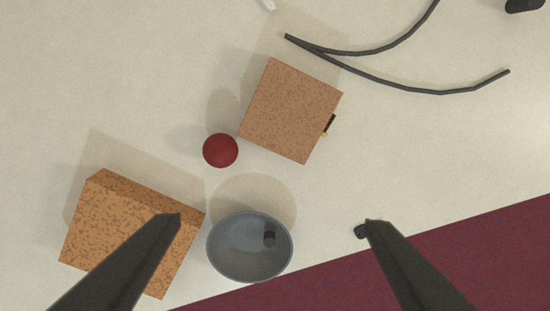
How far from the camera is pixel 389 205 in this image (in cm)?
36.2

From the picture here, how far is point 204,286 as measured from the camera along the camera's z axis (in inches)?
15.93

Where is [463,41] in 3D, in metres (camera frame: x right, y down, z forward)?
(0.199, -0.121, 0.297)

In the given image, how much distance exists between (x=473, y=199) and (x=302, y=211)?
220 mm

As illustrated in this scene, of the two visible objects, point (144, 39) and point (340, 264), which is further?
point (340, 264)

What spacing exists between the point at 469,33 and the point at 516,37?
51 mm

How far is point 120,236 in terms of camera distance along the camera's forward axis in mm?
333

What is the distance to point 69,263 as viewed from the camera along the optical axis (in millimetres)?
346

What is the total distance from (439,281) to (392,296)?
6.150ft

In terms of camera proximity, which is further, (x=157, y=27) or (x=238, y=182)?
(x=238, y=182)

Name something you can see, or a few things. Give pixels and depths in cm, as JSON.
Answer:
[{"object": "key", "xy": [359, 231], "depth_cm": 37.1}, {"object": "bowl", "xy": [247, 249], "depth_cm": 37.9}, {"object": "box", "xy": [288, 111], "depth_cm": 28.6}, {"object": "ball", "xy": [220, 150], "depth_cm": 29.5}, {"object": "cap", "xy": [269, 239], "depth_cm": 35.3}, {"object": "bolt", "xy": [328, 126], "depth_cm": 31.9}]

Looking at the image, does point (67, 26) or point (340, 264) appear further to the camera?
point (340, 264)

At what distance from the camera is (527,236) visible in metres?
1.508

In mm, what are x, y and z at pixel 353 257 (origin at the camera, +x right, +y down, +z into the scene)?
(429, 560, 1544)

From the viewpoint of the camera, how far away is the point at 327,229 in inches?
14.72

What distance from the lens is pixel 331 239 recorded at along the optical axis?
37.9 centimetres

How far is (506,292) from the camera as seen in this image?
1.638 metres

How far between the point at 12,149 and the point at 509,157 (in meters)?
0.595
